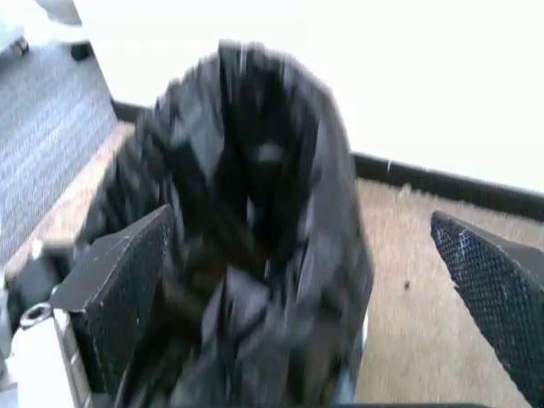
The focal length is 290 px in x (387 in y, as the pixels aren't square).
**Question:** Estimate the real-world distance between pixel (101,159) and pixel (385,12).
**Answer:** 758 millimetres

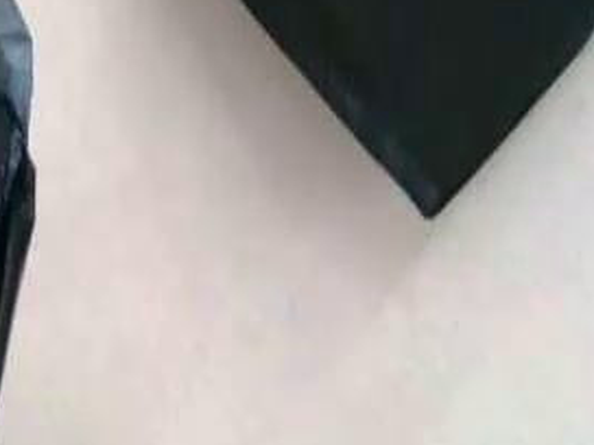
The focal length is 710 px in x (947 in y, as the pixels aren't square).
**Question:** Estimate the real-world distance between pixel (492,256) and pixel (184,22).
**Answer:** 179 millimetres

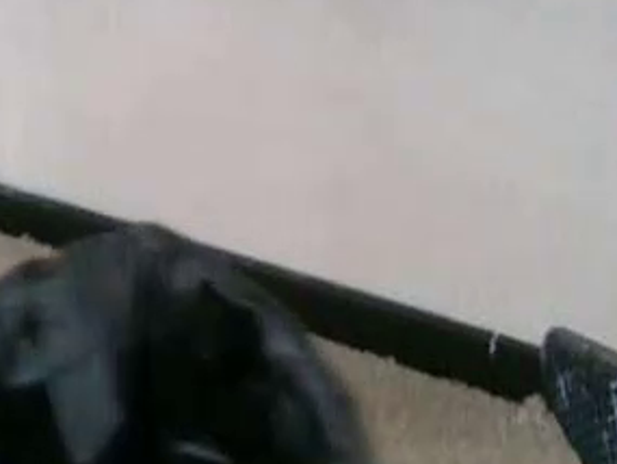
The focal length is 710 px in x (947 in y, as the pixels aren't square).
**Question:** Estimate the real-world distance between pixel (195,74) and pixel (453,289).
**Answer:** 277 millimetres

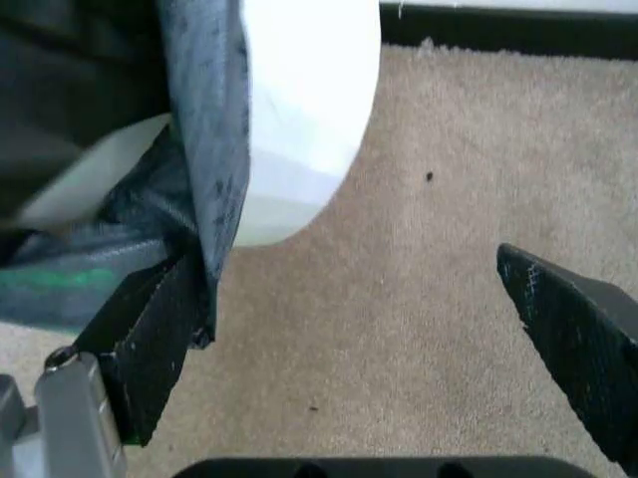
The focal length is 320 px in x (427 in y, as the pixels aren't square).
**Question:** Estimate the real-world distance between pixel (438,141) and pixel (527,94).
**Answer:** 142 millimetres

